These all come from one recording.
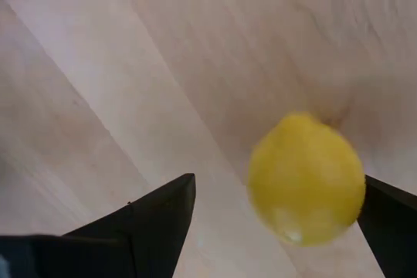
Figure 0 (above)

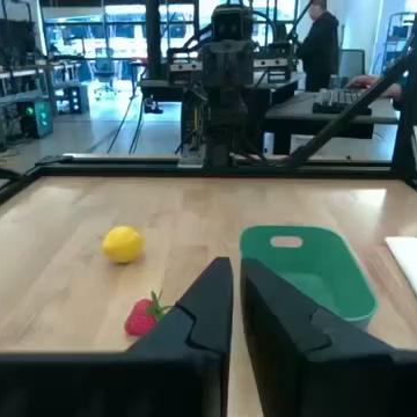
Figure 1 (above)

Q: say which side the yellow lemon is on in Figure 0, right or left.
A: right
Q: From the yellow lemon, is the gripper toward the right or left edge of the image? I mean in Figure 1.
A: right
